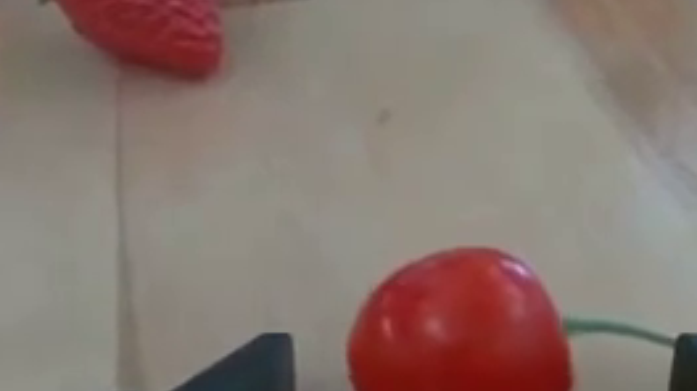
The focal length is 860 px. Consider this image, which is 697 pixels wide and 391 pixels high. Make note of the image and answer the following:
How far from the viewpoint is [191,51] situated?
6.67 inches

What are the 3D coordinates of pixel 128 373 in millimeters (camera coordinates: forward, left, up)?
(118, 30, -24)

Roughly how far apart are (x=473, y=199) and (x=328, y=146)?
0.03 meters

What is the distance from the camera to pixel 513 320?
3.67 inches

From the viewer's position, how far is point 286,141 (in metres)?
0.16

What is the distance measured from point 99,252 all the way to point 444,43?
85 millimetres

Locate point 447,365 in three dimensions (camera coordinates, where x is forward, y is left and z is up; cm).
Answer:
(9.1, -1.1, -1.8)

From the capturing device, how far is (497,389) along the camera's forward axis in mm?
92

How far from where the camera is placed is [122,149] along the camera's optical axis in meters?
0.16

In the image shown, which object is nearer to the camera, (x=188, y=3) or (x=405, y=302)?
(x=405, y=302)

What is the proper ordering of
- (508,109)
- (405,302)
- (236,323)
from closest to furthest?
(405,302)
(236,323)
(508,109)

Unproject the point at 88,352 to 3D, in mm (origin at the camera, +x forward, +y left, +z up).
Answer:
(121, 36, -22)

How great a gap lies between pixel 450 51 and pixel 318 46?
0.091 feet

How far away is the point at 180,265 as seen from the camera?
13.4cm

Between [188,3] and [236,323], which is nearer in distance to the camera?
[236,323]

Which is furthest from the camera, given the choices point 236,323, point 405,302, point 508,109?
point 508,109

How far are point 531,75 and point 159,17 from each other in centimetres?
7.3

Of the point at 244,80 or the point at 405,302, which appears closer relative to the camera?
the point at 405,302

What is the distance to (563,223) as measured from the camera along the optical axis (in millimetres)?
136

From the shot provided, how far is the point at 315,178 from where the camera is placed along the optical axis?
0.488 ft

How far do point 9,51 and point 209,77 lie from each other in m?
0.04

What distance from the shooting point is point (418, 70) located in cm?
17.4
